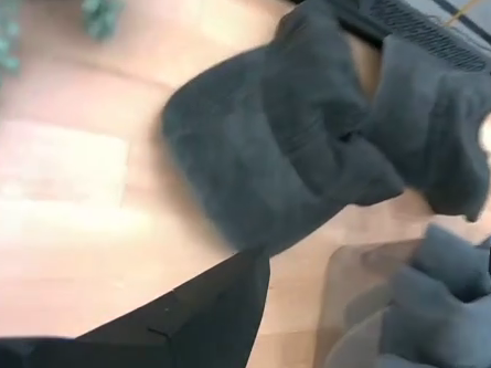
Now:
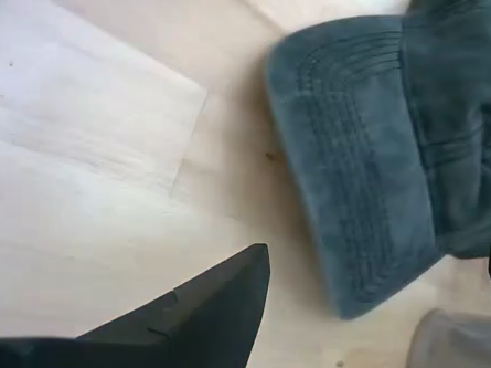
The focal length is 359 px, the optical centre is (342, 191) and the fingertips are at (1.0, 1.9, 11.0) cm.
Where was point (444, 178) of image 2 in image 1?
[300, 158]
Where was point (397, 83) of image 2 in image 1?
[257, 103]
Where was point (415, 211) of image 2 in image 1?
[282, 186]
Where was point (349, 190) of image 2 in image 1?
[223, 184]
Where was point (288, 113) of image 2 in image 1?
[175, 145]
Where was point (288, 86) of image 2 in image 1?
[175, 128]
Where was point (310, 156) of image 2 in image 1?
[192, 169]
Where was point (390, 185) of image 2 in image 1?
[256, 173]
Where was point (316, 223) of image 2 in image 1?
[206, 208]
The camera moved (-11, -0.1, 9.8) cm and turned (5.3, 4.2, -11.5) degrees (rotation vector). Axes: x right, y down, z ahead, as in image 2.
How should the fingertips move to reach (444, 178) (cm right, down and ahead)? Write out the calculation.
Match in image 1: (300, 158)
Lens distortion: small
Without the rotation = (300, 158) rotated by (-5.3, -4.2, 11.5) degrees = (278, 181)
Parallax in x = 278 - 444 = -166 px
Pixels from centre = 278 - 342 = -64 px
Depth = (focal length * move right - pixels from centre * move ahead) / parallax = (359 * (-11) - (-64) * 9.8) / (-166) = (-3949 - (-627.2)) / (-166) = -3321.8 / (-166) = 20.0 cm
Right of the camera = (x - centre x) * depth / focal length = (444 - 342) * 20.0 / 359 = 5.7 cm
Down from the camera = (y - centre y) * depth / focal length = (178 - 191) * 20.0 / 359 = -0.7 cm
From the fingertips = (right, down, depth) - fingertips = (5.7, -0.7, 20.0) - (1.0, 1.9, 11.0) = (4.7, -2.6, 9.0) cm
Is that point where the fingertips would close? no
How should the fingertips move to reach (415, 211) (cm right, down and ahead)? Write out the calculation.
Match in image 1: (282, 186)
Lens distortion: small
Without the rotation = (282, 186) rotated by (-5.3, -4.2, 11.5) degrees = (254, 204)
Parallax in x = 254 - 415 = -161 px
Pixels from centre = 254 - 342 = -88 px
Depth = (focal length * move right - pixels from centre * move ahead) / parallax = (359 * (-11) - (-88) * 9.8) / (-161) = (-3949 - (-862.4)) / (-161) = -3086.6 / (-161) = 19.2 cm
Right of the camera = (x - centre x) * depth / focal length = (415 - 342) * 19.2 / 359 = 3.9 cm
Down from the camera = (y - centre y) * depth / focal length = (211 - 191) * 19.2 / 359 = 1.1 cm
From the fingertips = (right, down, depth) - fingertips = (3.9, 1.1, 19.2) - (1.0, 1.9, 11.0) = (2.9, -0.8, 8.2) cm
Is that point where the fingertips would close? no
